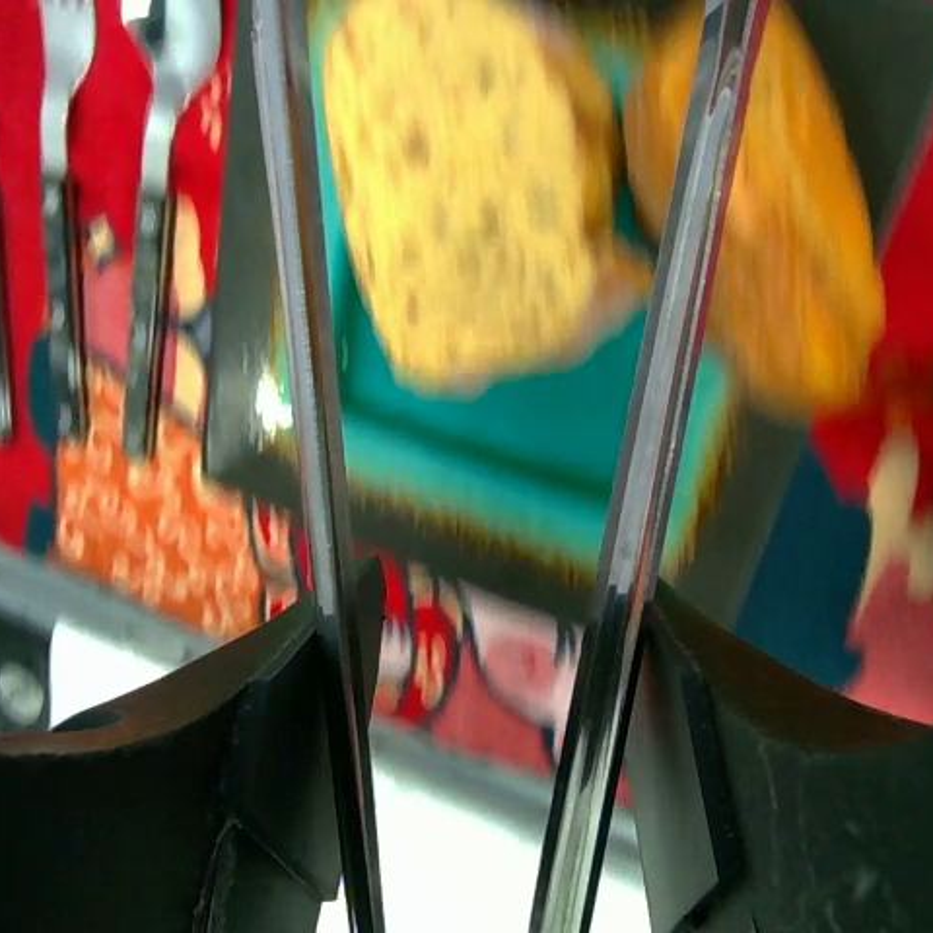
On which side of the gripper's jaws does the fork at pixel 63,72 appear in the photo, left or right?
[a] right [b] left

[b] left

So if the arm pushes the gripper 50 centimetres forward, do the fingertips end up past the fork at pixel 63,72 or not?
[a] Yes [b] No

[a] Yes

